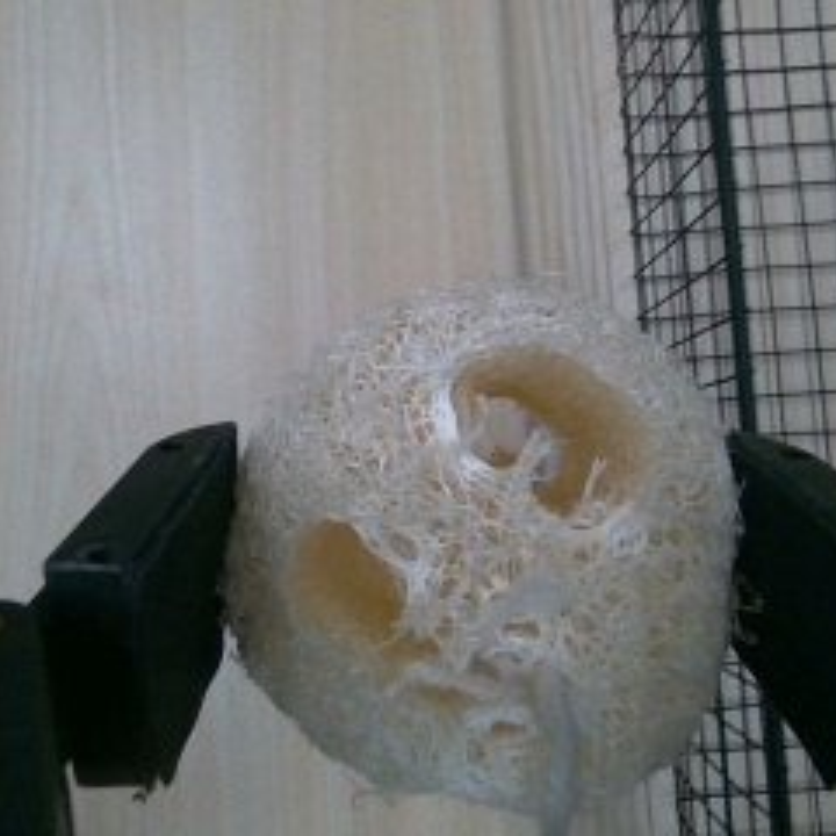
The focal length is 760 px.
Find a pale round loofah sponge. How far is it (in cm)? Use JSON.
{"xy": [482, 552], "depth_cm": 7.8}
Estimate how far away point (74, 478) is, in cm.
23.6
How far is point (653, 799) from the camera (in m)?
0.23
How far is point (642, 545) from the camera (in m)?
0.08
